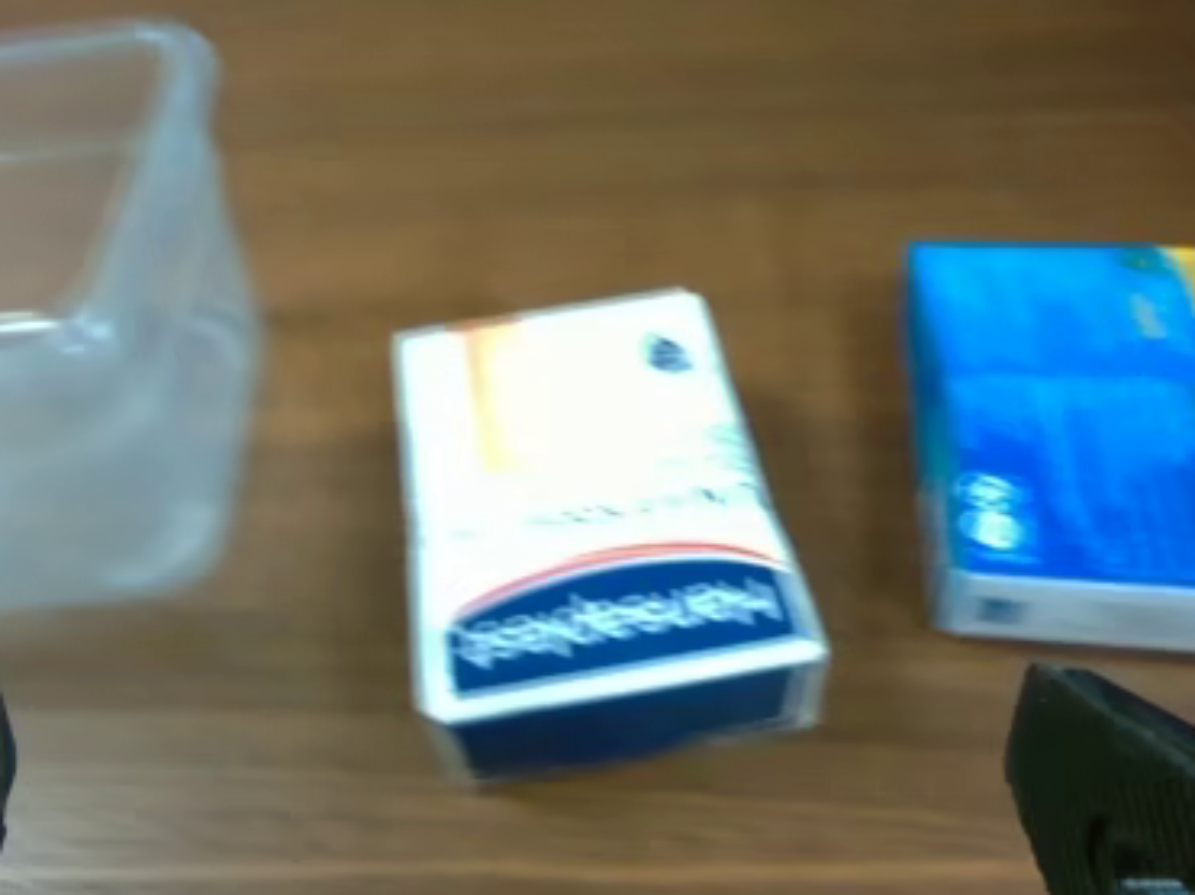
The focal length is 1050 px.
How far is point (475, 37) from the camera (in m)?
0.463
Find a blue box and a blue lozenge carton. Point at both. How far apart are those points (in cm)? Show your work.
Blue box: at (1132, 519), depth: about 22.6 cm
Blue lozenge carton: at (616, 622), depth: about 21.1 cm
Gap in the image plane: about 11.5 cm
Depth gap = 22.6 - 21.1 = 1.5 cm
Total distance = sqrt(gap in the image plane^2 + depth gap^2) = sqrt(11.5^2 + 1.5^2) = 11.6 cm
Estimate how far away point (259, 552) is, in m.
0.280
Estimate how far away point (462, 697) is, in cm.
20.5
